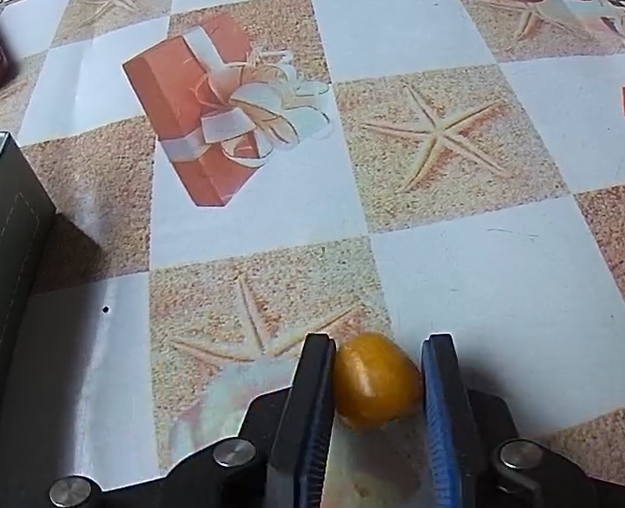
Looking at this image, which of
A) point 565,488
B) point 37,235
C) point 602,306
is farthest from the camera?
point 37,235

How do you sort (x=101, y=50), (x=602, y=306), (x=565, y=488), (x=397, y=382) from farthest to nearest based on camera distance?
(x=101, y=50)
(x=602, y=306)
(x=397, y=382)
(x=565, y=488)

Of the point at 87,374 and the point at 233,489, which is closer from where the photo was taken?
the point at 233,489

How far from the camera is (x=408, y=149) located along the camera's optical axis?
0.545 feet

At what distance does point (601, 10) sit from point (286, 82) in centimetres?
15.0

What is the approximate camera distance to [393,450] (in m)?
0.12

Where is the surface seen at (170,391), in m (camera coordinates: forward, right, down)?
(0.131, -0.036, 0.035)

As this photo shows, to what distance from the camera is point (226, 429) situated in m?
0.12

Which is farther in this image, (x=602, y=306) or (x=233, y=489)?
(x=602, y=306)

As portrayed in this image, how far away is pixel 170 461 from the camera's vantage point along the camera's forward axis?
122 millimetres

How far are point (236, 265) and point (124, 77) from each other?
10.4cm

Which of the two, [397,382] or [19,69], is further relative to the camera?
[19,69]

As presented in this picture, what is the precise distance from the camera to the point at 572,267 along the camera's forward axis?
138mm

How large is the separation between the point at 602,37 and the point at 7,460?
0.865 ft

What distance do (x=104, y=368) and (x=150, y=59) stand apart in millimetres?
128

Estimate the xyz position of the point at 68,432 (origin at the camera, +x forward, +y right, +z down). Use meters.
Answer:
(0.127, -0.065, 0.047)

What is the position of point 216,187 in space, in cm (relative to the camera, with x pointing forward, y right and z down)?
(16.4, -3.0, -2.0)

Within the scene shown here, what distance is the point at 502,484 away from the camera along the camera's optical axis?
74 millimetres

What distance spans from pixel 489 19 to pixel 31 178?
0.605 ft

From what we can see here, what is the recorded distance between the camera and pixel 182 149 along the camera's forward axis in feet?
0.57

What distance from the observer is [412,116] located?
0.17 m

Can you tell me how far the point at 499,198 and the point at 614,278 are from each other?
0.137 feet

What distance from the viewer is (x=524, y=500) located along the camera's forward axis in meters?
0.07
